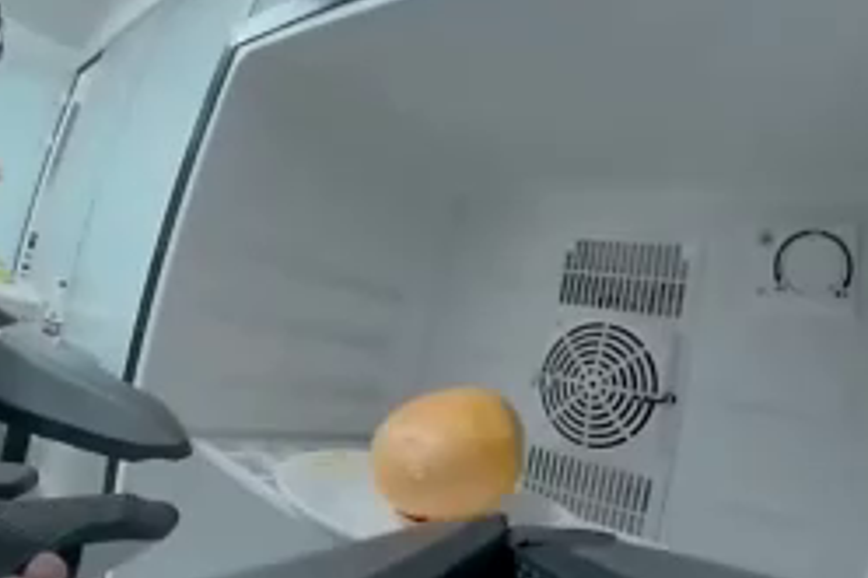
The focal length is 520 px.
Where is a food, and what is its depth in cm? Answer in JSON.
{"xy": [449, 453], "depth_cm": 21.3}
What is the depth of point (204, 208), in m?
0.277
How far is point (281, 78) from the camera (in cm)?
29.0
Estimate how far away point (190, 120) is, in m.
1.529
